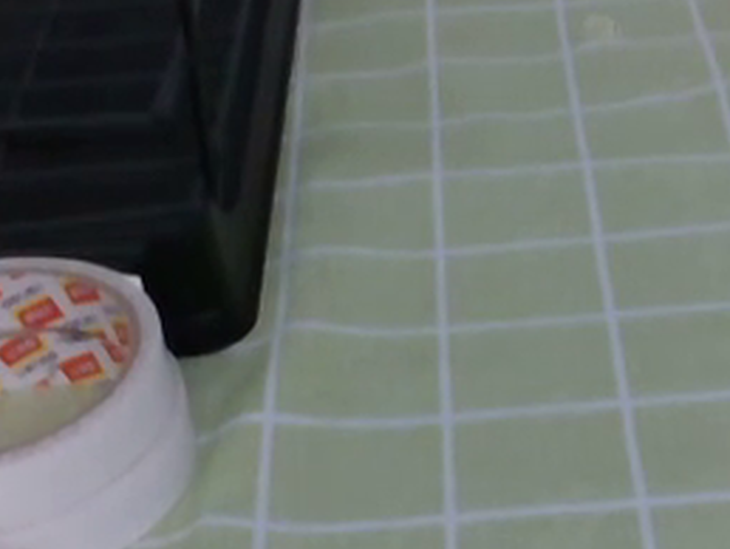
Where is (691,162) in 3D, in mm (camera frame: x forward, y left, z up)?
(526, -99, 34)

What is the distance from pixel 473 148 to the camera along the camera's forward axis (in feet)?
1.781

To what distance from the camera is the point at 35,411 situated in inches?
18.59

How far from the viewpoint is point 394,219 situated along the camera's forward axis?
1.695ft

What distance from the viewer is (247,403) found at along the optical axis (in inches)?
18.05

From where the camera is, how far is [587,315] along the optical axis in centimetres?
47.1

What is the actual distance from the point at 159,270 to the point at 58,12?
17.1 cm

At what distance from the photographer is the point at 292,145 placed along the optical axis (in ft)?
1.836

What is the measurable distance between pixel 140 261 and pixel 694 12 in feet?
0.749

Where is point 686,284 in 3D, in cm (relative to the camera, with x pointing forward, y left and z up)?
(47.8, -9.0, -0.3)

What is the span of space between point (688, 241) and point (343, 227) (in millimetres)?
102

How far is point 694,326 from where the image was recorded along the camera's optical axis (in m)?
0.463

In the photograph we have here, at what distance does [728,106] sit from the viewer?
21.61 inches

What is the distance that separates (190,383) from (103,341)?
26 millimetres

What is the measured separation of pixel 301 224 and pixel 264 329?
0.045 m

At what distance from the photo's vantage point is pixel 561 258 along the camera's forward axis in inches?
19.40

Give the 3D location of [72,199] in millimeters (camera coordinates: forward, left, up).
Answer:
(510, 85, 21)
